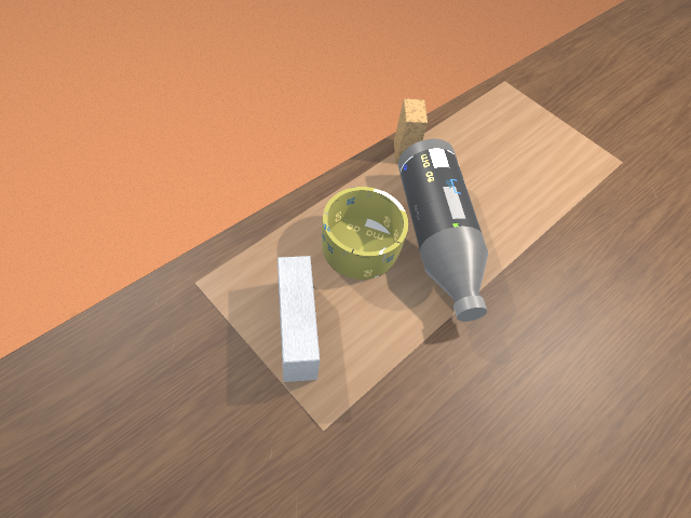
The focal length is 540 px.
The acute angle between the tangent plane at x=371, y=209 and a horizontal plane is 87°.
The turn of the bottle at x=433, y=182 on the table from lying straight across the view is 82°.
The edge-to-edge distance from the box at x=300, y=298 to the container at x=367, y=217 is 28 mm.
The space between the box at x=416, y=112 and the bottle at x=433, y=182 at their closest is 22 mm.
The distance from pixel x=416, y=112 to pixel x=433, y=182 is 100 mm.
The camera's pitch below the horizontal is 57°.
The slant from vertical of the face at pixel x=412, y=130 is 0°.
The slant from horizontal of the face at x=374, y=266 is 88°.
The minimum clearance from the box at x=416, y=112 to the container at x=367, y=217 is 91 mm.
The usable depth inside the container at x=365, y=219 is 46 mm.
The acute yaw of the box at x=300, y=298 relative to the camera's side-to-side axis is 84°.
